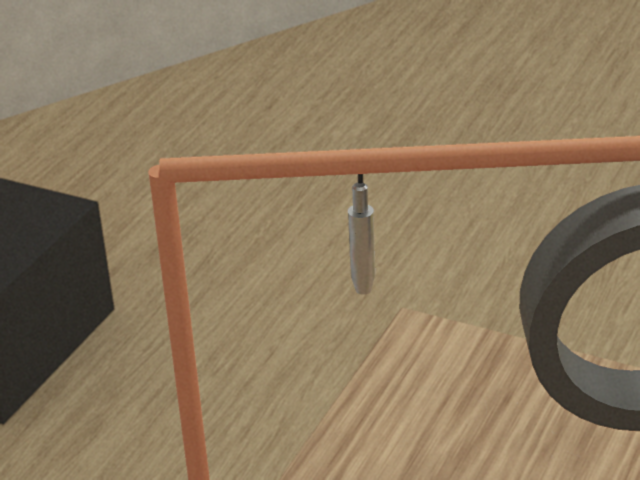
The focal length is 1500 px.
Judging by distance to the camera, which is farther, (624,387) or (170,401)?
(170,401)

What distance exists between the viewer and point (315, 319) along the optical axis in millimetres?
2539

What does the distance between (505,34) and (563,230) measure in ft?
9.49

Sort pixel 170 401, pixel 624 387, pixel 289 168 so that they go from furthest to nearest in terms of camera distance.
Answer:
1. pixel 170 401
2. pixel 624 387
3. pixel 289 168

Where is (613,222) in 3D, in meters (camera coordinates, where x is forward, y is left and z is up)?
(0.521, -0.102, 0.006)

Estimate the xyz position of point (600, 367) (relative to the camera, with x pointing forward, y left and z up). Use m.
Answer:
(0.579, -0.108, -0.049)

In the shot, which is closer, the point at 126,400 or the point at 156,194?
the point at 156,194

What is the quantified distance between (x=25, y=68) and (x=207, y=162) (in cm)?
269.0

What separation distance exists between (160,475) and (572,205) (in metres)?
0.99

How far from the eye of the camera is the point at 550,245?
539 millimetres

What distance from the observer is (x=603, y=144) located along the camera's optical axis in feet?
1.71

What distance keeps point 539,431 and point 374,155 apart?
0.44m

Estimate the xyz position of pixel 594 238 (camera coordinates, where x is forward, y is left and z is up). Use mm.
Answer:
(521, -95, 1)

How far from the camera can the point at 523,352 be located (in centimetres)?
98.2

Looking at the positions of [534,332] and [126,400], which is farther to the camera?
[126,400]

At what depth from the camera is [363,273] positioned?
546 millimetres

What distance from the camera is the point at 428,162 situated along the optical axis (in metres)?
0.52

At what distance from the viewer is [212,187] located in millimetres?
2898

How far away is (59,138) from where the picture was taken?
121.26 inches

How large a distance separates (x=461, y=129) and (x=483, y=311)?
60.9cm

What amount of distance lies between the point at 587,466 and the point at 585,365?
33.3 centimetres

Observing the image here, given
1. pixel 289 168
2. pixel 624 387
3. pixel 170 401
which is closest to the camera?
pixel 289 168

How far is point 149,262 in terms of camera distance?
2699 mm
